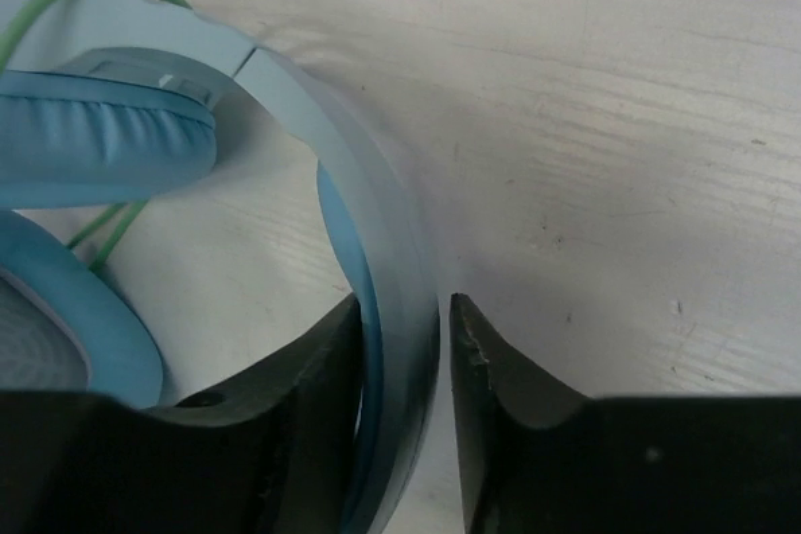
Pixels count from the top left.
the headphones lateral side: left
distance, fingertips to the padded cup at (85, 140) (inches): 4
